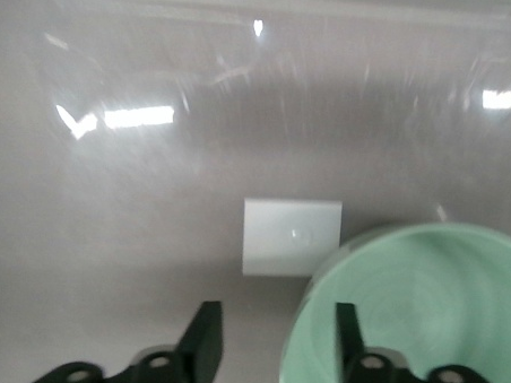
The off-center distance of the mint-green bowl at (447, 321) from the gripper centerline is 8.3 centimeters to the right.
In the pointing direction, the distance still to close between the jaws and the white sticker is 4.9 centimeters.
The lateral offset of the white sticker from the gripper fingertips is 0.4 centimeters to the right.
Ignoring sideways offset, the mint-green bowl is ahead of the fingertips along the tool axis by 5.9 centimeters.
